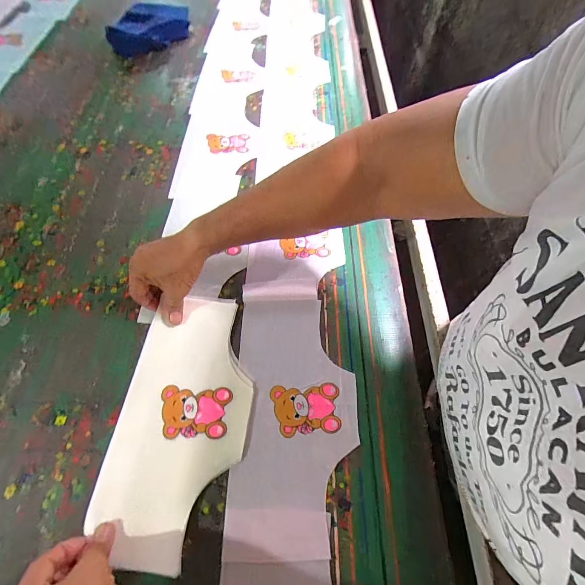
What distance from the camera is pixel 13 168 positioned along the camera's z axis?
627mm

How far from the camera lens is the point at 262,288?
1.570 feet

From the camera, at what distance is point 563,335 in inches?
7.12

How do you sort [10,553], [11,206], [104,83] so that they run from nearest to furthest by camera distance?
[10,553] < [11,206] < [104,83]

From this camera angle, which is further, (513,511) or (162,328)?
(162,328)

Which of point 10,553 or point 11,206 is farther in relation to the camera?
point 11,206

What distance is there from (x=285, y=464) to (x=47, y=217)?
22.26 inches

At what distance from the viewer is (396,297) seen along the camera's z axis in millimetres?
488

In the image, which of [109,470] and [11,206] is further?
[11,206]

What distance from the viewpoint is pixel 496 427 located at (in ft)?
0.768

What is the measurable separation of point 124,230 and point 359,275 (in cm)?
40.0

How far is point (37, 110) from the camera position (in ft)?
2.364

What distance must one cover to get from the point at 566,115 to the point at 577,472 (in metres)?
0.199

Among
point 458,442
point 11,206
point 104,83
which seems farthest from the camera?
point 104,83

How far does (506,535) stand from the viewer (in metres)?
0.215

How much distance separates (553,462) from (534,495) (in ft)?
0.082

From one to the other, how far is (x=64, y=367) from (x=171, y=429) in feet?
0.582

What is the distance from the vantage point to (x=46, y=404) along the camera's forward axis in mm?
401

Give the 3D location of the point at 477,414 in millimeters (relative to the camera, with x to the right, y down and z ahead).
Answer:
(154, 101, 264)

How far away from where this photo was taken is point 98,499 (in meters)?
0.351

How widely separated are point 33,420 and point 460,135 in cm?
54.5

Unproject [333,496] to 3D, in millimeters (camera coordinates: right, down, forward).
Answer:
(47, 231, 359)

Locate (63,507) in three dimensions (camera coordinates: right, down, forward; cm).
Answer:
(-25.3, 23.7, 34.9)
